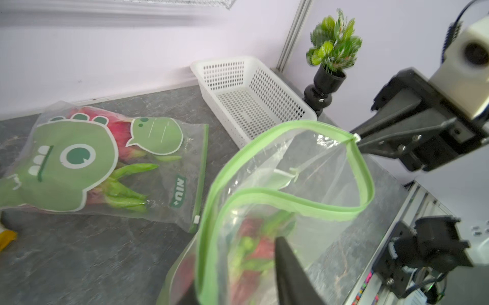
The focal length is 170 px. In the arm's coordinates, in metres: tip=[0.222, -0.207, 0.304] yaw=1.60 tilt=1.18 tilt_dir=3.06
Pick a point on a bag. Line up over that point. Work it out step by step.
Bag: at (99, 161)
Where the gripper would land: (204, 287)
Error right in the image ≈ -0.213 m
Error up in the image ≈ 0.160 m
Image right, in the arm's axes = (cos(yaw), sin(yaw)) = (cos(1.60), sin(1.60)) = (-0.029, 1.000)
Image up, in the arm's axes = (-sin(yaw), cos(yaw)) = (-1.000, -0.029)
Move = error right × image right + error up × image up = -0.213 × (-0.029, 1.000) + 0.160 × (-1.000, -0.029) = (-0.154, -0.218) m
New position = tip + move = (0.222, -0.207) + (-0.154, -0.218) = (0.068, -0.425) m
Length of the move = √((-0.154)² + (-0.218)²) = 0.267 m
Lined up to begin with (within 0.02 m)? 0.267 ≥ 0.02, so no
